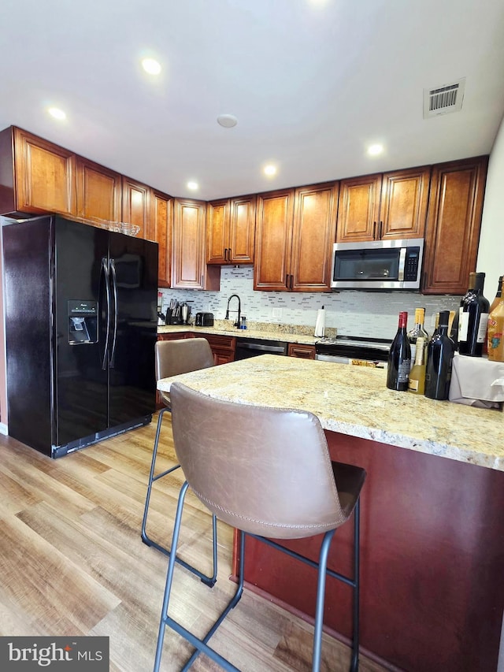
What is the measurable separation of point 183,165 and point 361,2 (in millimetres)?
1895

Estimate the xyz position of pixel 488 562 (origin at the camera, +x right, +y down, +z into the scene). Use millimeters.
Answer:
(660, 630, 863)

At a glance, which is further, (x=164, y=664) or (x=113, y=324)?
(x=113, y=324)

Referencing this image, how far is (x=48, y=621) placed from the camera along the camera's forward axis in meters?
1.16

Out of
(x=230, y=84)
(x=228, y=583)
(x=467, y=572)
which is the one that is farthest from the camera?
(x=230, y=84)

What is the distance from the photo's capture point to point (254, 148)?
2.44m

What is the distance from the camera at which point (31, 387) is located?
7.88ft

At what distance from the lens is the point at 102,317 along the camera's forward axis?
2471 mm

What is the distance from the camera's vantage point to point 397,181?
8.95ft

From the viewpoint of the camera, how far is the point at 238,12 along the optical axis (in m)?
1.32

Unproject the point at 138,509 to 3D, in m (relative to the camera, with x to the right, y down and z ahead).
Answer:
(-0.66, 1.02, 1.82)

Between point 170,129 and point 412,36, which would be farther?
point 170,129

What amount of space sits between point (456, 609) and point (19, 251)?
3.17 metres

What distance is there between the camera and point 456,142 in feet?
7.39

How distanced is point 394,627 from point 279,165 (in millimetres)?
3012

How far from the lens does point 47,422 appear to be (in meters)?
2.32

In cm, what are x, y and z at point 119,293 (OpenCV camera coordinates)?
(-110, -35, 257)

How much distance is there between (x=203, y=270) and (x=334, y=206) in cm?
171

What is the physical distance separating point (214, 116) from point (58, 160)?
4.57 ft

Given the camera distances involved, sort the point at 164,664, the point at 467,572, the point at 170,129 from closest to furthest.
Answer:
the point at 467,572
the point at 164,664
the point at 170,129

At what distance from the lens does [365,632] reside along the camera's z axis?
107 centimetres

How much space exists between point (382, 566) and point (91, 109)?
2.84 meters
